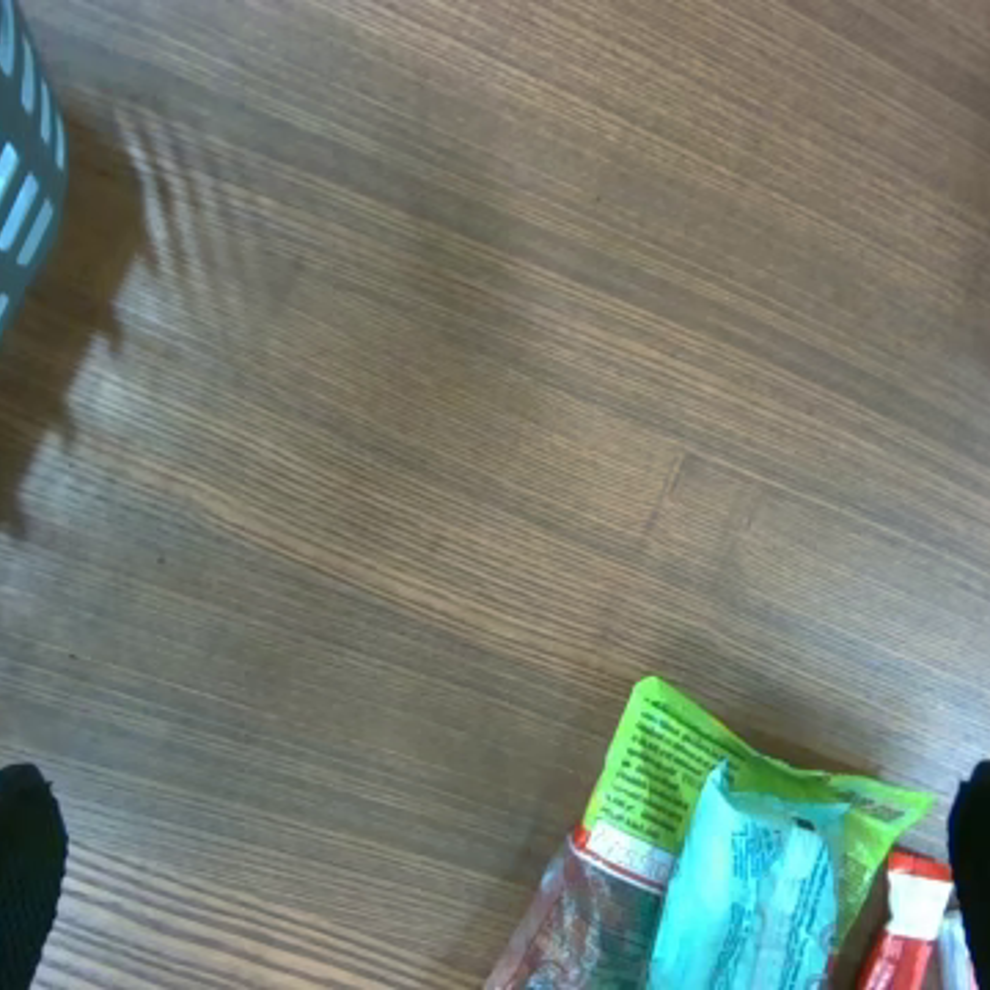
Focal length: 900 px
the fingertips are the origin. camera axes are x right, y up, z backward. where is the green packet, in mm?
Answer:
(59, -60, -239)
